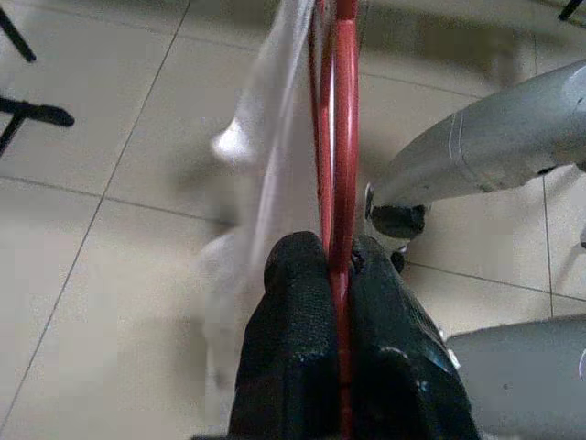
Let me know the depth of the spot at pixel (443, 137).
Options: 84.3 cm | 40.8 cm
40.8 cm
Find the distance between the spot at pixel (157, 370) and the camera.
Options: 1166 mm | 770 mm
770 mm
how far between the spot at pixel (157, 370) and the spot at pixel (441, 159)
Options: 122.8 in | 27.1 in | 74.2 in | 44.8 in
27.1 in
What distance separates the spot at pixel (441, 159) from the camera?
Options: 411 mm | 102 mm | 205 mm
411 mm
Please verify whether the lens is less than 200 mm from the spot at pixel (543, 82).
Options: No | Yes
No
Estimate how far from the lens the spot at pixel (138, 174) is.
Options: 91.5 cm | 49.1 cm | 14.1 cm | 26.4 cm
91.5 cm
